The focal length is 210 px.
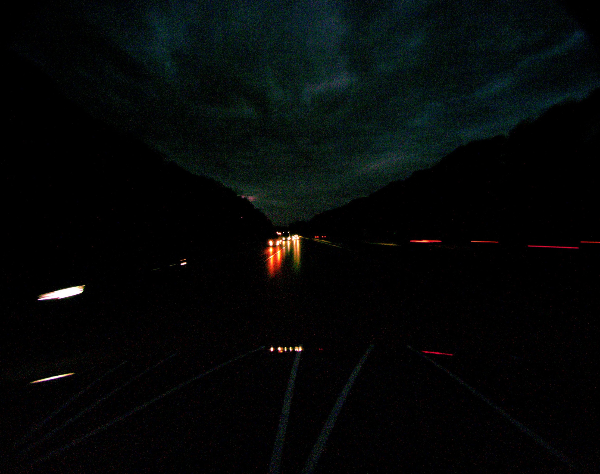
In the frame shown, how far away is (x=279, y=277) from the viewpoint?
870 cm

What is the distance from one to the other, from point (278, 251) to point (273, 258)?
6.85 meters

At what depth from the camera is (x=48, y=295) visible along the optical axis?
3.70 m

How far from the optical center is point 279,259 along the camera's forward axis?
15.4 meters

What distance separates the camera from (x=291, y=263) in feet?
42.6

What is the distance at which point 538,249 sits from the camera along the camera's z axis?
14592mm

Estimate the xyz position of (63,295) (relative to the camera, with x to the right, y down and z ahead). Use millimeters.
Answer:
(-4186, 981, 3707)

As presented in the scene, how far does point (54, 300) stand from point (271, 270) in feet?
24.5

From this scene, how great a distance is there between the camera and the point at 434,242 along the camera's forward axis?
19873mm

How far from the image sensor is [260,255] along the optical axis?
1983 centimetres

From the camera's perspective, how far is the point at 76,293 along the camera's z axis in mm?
3781

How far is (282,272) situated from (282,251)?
14.6 m

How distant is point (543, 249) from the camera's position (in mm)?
14290

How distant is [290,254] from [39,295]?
53.1ft

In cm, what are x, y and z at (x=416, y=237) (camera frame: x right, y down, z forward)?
(2356, -38, 4307)

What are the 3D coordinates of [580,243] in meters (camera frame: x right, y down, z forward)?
(17.13, 0.26, 12.91)

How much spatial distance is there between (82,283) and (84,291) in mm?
368
